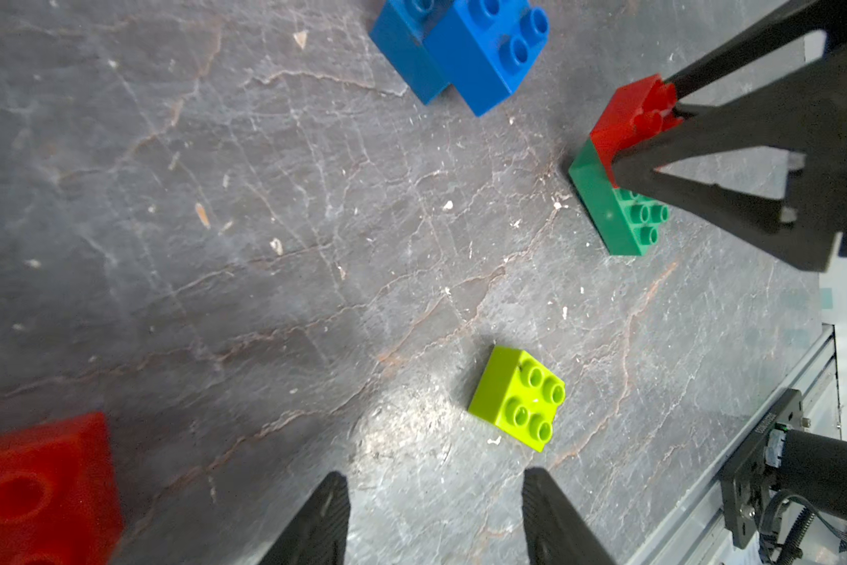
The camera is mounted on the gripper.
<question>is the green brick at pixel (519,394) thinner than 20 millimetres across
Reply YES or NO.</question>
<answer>NO</answer>
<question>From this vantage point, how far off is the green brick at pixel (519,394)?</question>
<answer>around 143 millimetres</answer>
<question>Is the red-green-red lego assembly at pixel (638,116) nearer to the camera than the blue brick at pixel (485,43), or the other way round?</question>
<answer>the blue brick</answer>
